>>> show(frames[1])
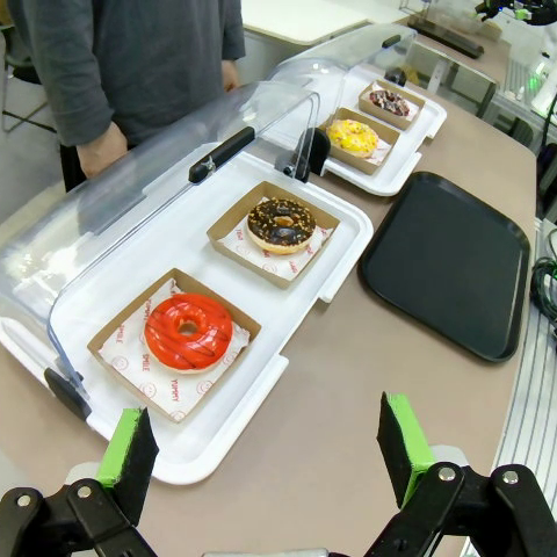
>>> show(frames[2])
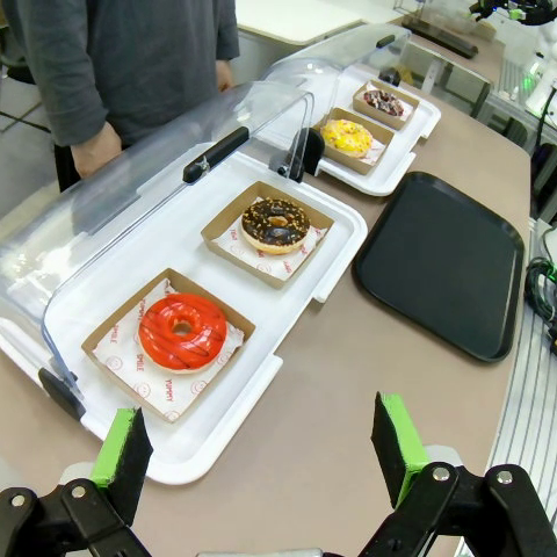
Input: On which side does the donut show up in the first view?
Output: left
